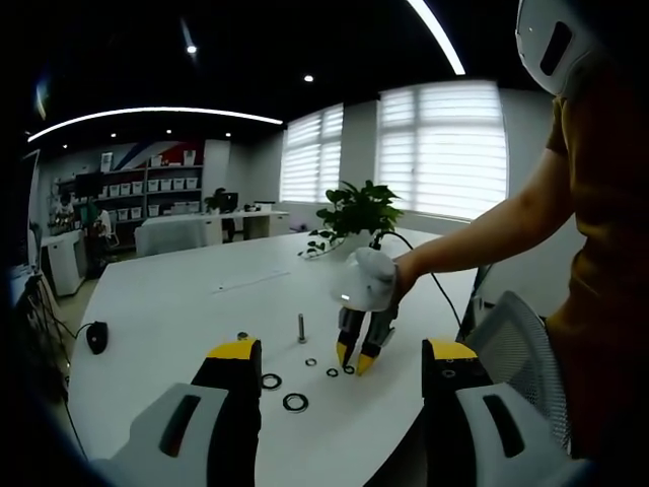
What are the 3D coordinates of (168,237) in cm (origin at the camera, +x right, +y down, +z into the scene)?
(-116.7, -7.6, 118.2)

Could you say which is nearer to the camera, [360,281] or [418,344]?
[360,281]

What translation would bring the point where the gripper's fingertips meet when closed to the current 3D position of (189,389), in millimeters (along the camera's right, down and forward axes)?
(-58, -6, -62)

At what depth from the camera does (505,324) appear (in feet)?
0.83

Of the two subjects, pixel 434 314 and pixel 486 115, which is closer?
pixel 434 314

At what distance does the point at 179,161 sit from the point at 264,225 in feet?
9.58

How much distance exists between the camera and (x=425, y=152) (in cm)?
229.6

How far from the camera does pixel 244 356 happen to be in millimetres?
86

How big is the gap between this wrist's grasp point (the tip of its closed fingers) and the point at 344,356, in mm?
223

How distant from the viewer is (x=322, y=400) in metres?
0.25

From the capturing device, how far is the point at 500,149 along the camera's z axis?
1.64 metres

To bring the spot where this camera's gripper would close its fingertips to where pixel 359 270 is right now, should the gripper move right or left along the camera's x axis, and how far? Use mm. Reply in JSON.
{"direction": "right", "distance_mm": 25}

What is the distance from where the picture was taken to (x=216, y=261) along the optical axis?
2.694ft

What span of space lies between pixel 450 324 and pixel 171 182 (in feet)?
17.31

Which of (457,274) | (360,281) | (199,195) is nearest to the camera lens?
(360,281)

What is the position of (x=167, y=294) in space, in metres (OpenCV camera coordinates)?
(-0.486, 0.134, 0.477)

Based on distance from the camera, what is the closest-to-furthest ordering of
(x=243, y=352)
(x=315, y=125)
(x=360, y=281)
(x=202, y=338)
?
(x=243, y=352), (x=360, y=281), (x=202, y=338), (x=315, y=125)

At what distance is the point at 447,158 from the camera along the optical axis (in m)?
2.12

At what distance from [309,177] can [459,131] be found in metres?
2.71

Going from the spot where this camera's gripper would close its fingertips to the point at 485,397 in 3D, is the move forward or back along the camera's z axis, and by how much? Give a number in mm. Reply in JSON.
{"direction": "back", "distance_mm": 68}

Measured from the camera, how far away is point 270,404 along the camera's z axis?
0.748 feet

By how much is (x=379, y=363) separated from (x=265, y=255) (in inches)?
30.27

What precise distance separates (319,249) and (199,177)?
473.8 centimetres

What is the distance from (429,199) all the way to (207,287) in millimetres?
2478

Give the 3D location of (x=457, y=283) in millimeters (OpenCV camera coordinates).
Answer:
(460, 130, 698)

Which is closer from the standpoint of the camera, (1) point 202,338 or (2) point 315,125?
(1) point 202,338

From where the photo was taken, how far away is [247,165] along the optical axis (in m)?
5.25
